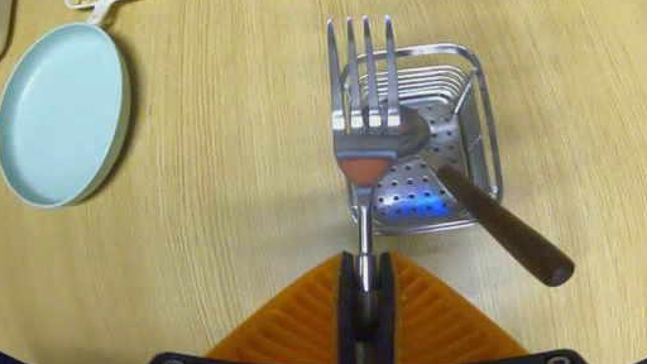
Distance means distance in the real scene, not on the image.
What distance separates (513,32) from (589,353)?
1.045ft

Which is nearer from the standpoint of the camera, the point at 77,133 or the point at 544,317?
the point at 544,317

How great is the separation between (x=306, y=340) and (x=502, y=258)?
23.0 centimetres

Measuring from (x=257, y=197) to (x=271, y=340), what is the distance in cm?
23.7

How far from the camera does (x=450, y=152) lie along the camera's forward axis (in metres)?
0.286

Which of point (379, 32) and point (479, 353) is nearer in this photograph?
point (479, 353)

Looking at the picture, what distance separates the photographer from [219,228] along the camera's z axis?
33.8 cm

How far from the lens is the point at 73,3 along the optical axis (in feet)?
1.311

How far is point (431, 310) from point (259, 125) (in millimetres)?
258

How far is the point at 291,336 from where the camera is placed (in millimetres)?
102

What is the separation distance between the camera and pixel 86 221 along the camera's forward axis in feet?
1.228

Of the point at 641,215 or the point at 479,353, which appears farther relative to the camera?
the point at 641,215

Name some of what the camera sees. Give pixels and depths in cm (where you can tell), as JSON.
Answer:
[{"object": "wire cutlery holder", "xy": [465, 81]}, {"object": "fork", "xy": [365, 106]}, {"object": "spoon", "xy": [478, 195]}, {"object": "pale blue plate", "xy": [62, 115], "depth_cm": 38.5}]

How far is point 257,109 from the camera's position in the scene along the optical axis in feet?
1.111

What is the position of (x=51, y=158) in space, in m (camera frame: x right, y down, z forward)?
(-0.296, -0.009, 0.382)

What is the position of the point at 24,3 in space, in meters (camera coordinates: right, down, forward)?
(-0.472, -0.268, 0.454)

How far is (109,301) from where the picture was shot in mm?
362

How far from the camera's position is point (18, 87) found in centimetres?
39.0
